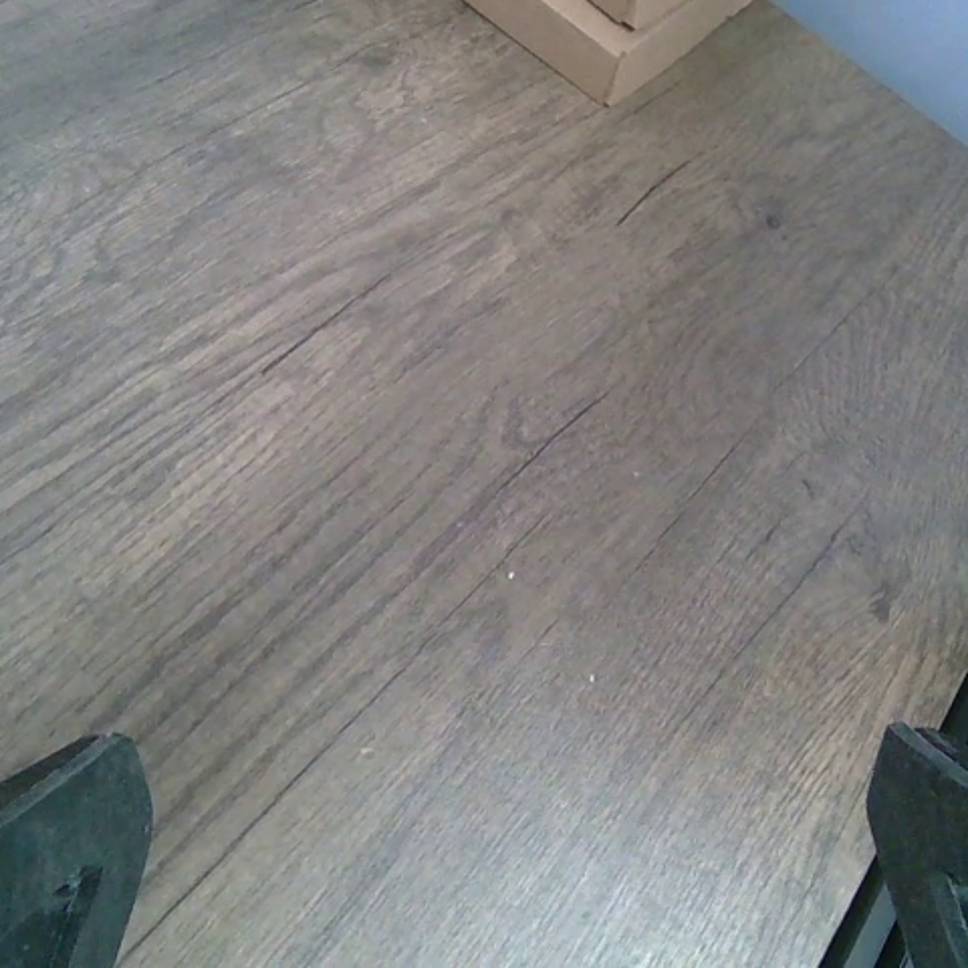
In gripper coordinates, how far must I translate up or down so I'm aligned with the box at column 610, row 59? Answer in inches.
up by 4 inches

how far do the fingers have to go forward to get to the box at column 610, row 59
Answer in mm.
387 millimeters

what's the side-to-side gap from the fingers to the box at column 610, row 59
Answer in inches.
right by 2 inches

